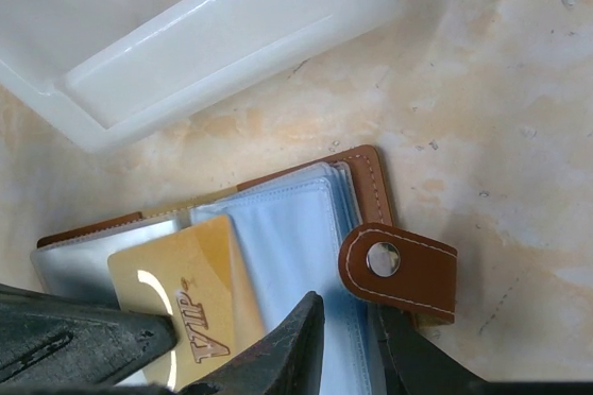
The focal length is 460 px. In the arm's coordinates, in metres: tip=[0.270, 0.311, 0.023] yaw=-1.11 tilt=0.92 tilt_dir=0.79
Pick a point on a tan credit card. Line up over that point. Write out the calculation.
Tan credit card: pixel (179, 274)
Going straight down, the gripper lands at: (348, 300)
Offset right in the picture: about -0.069 m
Offset up in the picture: about 0.007 m
Picture right, in the arm's axes = (cos(yaw), sin(yaw)) = (cos(-1.11), sin(-1.11)) = (0.445, -0.896)
Picture up, in the arm's axes = (-sin(yaw), cos(yaw)) = (0.896, 0.445)
Move = offset right * picture right + offset up * picture up = -0.069 * (0.445, -0.896) + 0.007 * (0.896, 0.445) = (-0.024, 0.065) m
New position = tip + move = (0.270, 0.311) + (-0.024, 0.065) = (0.246, 0.376) m
Distance to move = sqrt((-0.024)^2 + 0.065^2) = 0.069 m
Lined up to begin with (within 0.02 m)? 0.069 >= 0.02, so no
